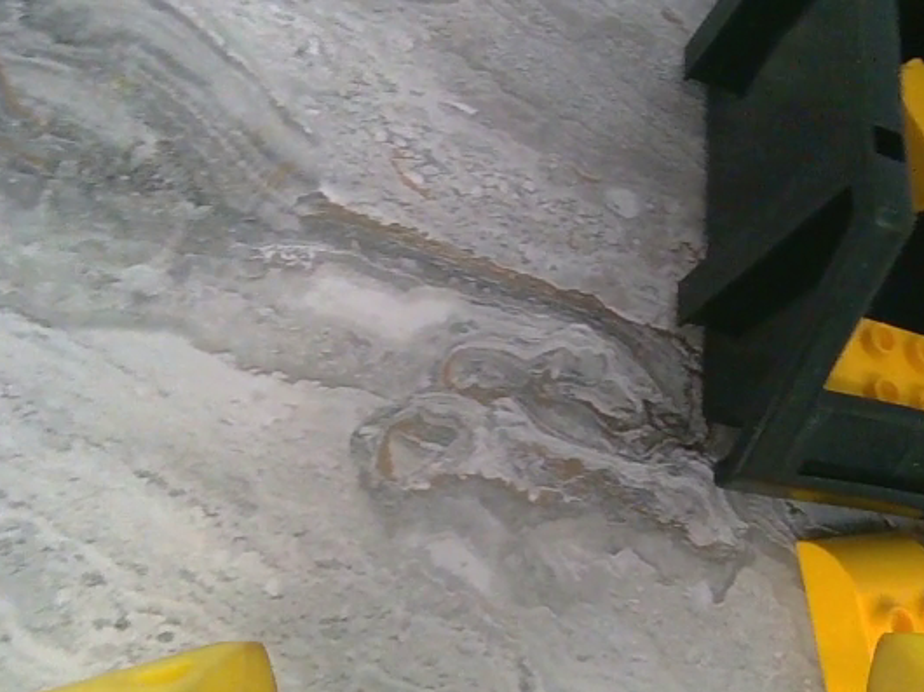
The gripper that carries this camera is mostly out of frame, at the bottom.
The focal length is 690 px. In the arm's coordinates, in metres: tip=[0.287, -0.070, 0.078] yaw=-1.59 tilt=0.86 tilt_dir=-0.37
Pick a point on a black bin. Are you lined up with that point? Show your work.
Black bin: pixel (794, 229)
Spot straight below the gripper: (460, 672)
Error right in the image ≈ 0.054 m
Error up in the image ≈ 0.088 m
Image right, in the arm's axes = (cos(yaw), sin(yaw)) = (cos(-1.59), sin(-1.59)) = (-0.019, -1.000)
Image up, in the arm's axes = (-sin(yaw), cos(yaw)) = (1.000, -0.019)
Move = error right * image right + error up * image up = 0.054 * (-0.019, -1.000) + 0.088 * (1.000, -0.019) = (0.087, -0.056) m
New position = tip + move = (0.287, -0.070) + (0.087, -0.056) = (0.374, -0.126) m
Distance to move = sqrt(0.087^2 + (-0.056)^2) = 0.103 m
Lined up (within 0.02 m)? 0.103 >= 0.02, so no
